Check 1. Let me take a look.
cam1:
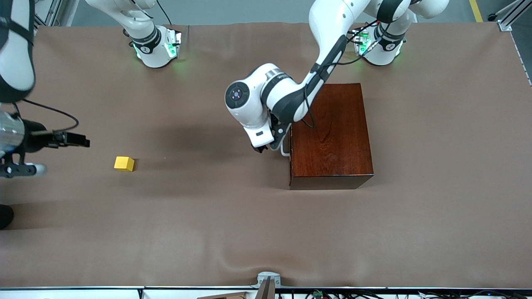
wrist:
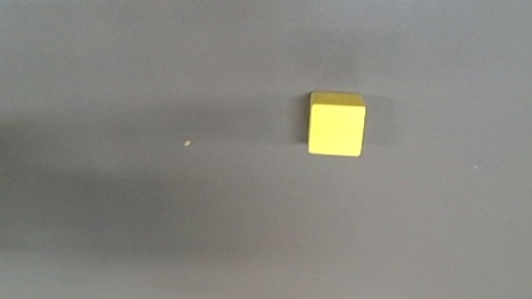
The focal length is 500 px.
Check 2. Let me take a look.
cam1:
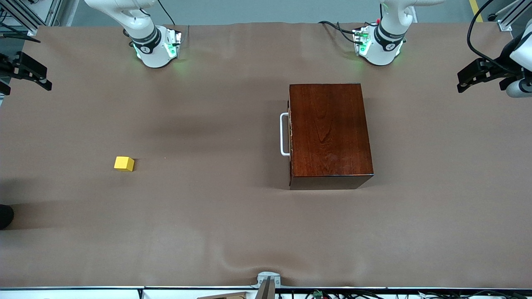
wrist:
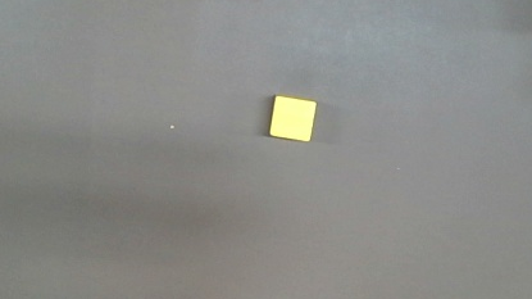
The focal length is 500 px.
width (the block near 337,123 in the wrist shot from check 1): 0.053 m.
